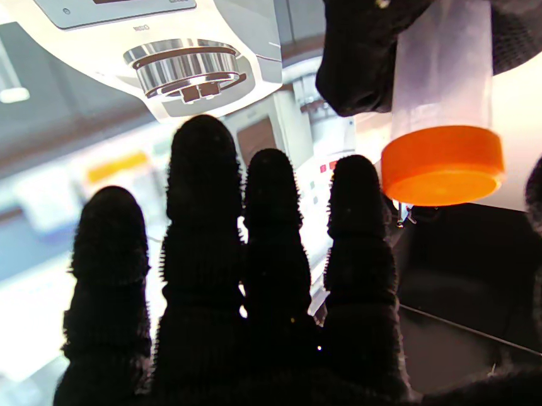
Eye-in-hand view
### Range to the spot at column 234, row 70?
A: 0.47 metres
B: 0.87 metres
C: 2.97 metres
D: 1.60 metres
B

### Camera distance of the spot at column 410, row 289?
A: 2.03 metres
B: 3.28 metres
B

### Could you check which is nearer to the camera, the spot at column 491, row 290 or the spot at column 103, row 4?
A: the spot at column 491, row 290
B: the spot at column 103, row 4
B

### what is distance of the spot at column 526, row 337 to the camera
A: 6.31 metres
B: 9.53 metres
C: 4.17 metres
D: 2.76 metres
D

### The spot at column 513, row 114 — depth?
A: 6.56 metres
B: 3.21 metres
B

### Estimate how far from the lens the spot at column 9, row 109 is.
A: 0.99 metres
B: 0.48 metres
B

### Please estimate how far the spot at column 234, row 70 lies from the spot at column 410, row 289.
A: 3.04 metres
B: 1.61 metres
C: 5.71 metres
A

